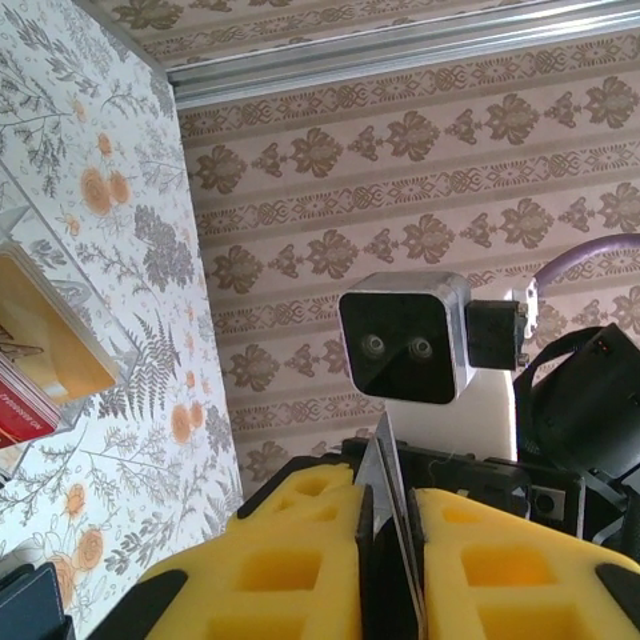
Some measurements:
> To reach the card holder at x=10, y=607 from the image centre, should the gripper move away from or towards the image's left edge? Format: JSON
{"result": "towards"}
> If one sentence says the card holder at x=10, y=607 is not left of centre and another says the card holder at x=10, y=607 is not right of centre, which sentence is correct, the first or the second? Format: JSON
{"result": "the second"}
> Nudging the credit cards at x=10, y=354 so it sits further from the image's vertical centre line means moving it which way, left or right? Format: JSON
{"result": "left"}
